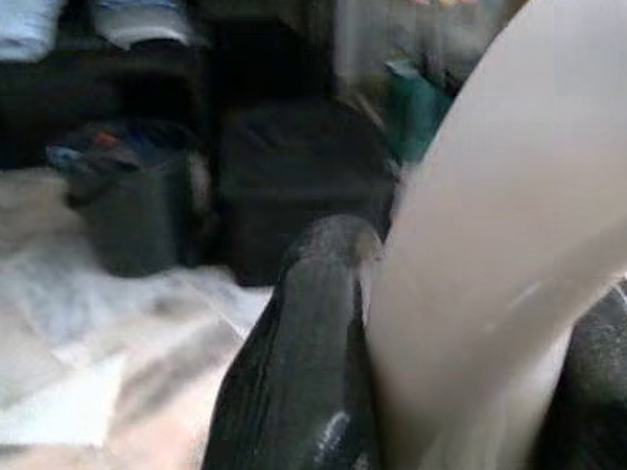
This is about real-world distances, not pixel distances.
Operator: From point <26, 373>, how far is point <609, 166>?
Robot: 118.4 centimeters
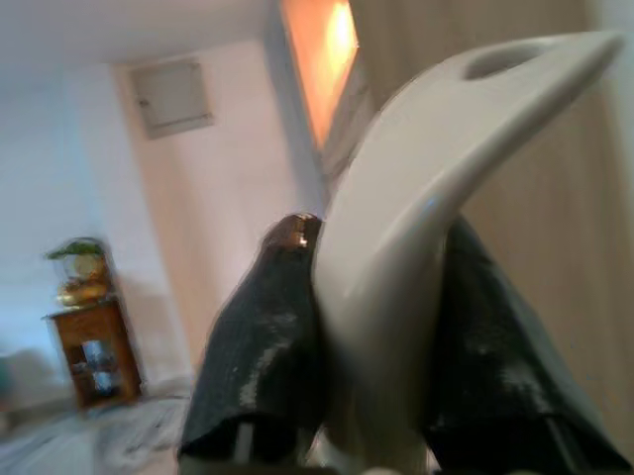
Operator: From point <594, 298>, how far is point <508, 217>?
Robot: 24.3 centimeters
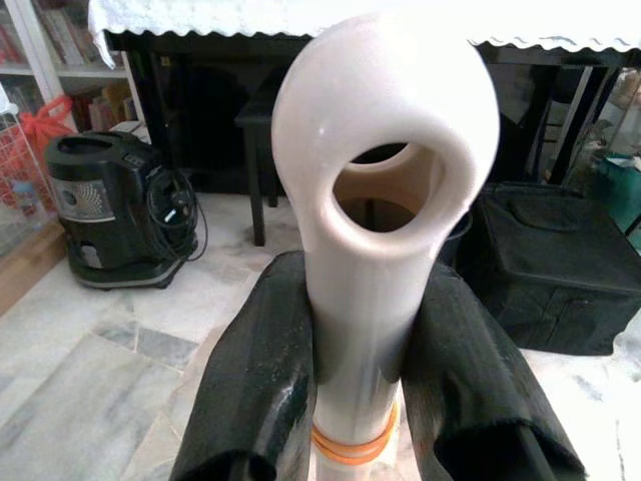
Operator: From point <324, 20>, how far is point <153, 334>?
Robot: 88.9 centimeters
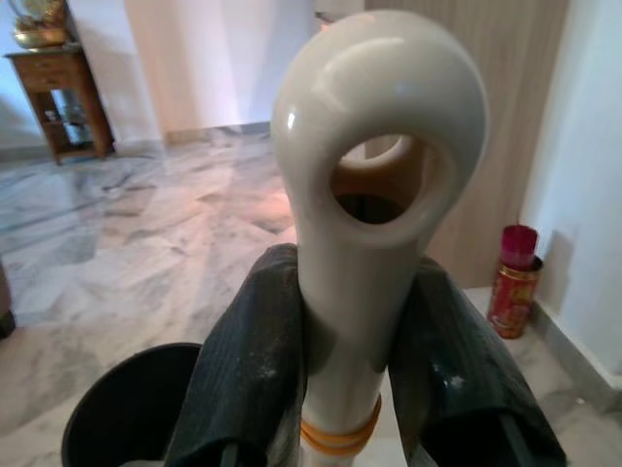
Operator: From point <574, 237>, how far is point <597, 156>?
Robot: 18.8 centimeters
